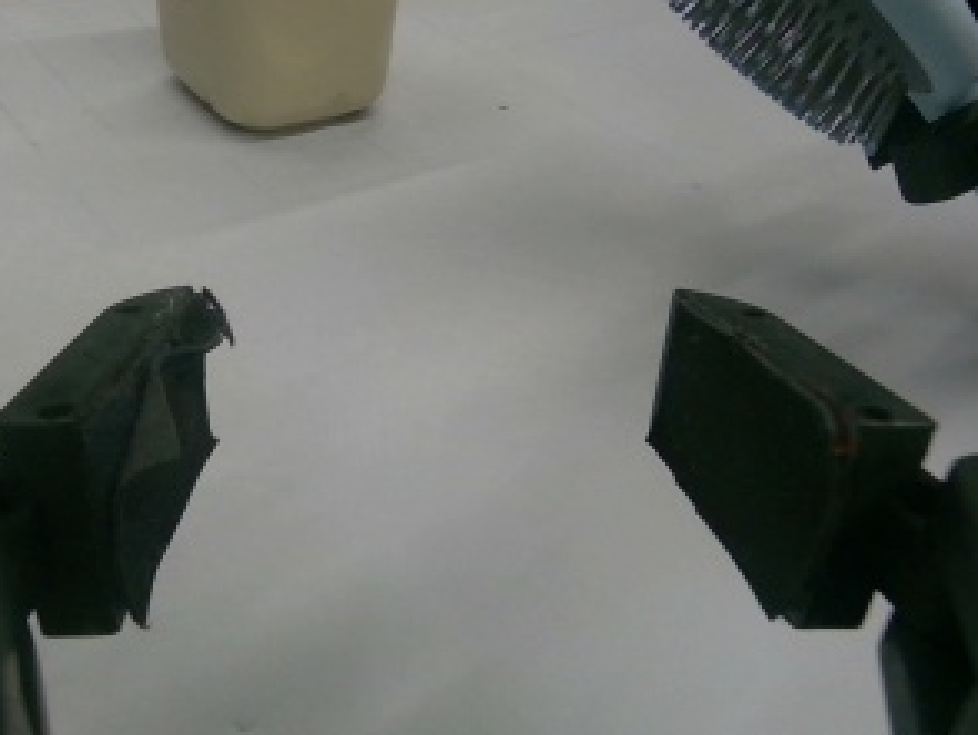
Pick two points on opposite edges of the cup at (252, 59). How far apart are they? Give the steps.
Physical span ≈ 9.2 cm
Edge pixels: (167, 59), (387, 59)
Apparent span = 387 - 167 = 220 px
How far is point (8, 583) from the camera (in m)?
0.06
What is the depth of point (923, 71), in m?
0.18
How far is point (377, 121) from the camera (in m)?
0.32
